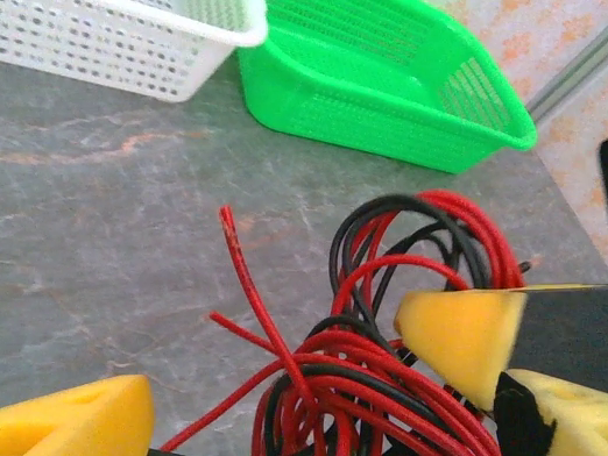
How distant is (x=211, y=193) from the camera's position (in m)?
0.383

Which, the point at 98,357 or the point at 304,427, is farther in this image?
the point at 98,357

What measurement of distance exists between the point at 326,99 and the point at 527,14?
18.17 inches

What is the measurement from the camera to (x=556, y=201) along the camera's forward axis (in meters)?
0.688

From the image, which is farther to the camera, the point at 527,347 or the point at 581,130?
the point at 581,130

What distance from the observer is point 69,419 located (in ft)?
0.241

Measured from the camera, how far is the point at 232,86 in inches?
18.82

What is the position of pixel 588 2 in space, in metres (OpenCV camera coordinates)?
(0.431, -0.341, 0.674)

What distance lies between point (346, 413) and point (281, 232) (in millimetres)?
272

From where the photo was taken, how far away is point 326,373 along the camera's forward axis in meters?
0.128

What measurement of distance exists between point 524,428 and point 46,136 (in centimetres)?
36.2

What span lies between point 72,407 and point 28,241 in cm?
25.4

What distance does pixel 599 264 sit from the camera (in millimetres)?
634

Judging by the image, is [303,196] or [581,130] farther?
[581,130]

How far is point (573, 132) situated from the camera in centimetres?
77.9

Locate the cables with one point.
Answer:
[358, 394]

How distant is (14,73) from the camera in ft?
1.179

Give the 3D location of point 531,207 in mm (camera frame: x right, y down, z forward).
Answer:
(324, -29, 640)
